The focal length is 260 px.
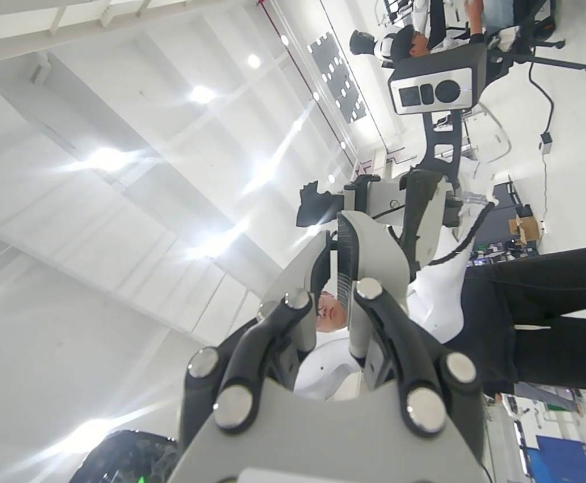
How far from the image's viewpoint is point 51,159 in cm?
378.3

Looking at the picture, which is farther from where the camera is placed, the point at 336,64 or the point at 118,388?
the point at 336,64

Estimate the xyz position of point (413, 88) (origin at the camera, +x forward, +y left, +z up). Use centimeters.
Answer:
(17.4, -9.2, 11.7)

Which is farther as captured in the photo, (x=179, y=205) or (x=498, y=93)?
(x=179, y=205)

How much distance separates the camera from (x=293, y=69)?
619.8cm

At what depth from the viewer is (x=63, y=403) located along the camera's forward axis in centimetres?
353.0

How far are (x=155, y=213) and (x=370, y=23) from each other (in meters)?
6.027

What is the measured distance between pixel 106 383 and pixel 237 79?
214.01 inches

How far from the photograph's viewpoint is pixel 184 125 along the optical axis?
452.9 centimetres

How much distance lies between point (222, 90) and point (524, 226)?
18.468 ft

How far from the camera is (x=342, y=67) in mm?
6032

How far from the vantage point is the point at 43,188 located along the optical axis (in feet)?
12.174

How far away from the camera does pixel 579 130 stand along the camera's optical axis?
1.561 meters

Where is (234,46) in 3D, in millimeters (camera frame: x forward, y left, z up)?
(5206, 1150, 4006)

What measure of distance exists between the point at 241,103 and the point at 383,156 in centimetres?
397.5

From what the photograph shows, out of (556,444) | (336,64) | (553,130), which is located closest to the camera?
(553,130)

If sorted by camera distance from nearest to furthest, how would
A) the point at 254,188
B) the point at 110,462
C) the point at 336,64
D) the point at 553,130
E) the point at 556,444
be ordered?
the point at 110,462, the point at 553,130, the point at 556,444, the point at 254,188, the point at 336,64

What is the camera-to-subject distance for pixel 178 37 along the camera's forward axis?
4.565 meters

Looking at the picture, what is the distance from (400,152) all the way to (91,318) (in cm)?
712.5

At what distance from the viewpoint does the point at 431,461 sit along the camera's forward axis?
5.0 cm

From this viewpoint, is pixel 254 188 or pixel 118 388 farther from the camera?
pixel 254 188

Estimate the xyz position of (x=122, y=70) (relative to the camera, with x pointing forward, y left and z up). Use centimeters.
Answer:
(408.2, 247.8, 255.8)

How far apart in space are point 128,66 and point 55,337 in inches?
151.48
